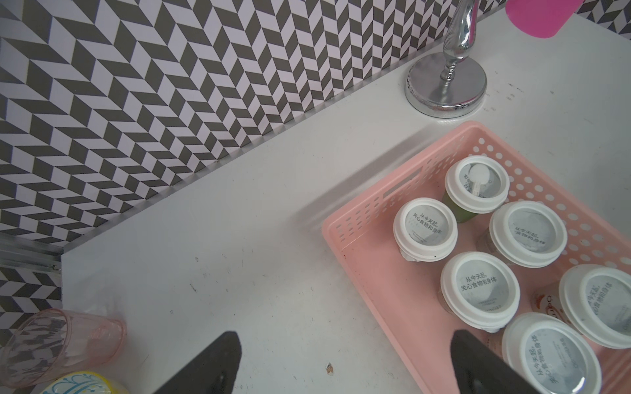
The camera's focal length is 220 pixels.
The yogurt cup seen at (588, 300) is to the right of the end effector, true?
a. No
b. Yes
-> b. Yes
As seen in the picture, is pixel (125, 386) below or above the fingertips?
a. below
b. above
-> a. below
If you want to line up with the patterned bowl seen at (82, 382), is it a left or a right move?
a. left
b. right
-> a. left
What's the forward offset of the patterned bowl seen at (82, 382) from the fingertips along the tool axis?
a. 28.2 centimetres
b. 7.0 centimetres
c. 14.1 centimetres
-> b. 7.0 centimetres
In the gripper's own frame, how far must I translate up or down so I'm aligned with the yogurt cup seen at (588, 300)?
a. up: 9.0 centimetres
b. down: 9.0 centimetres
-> b. down: 9.0 centimetres
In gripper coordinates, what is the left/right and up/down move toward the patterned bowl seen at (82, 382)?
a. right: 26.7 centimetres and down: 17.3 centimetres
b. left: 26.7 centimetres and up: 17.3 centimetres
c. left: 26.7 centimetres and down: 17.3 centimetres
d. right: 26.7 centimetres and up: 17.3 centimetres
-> c. left: 26.7 centimetres and down: 17.3 centimetres
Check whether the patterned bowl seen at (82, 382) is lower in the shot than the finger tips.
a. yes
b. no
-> a. yes
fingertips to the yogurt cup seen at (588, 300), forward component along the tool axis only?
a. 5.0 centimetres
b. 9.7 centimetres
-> b. 9.7 centimetres
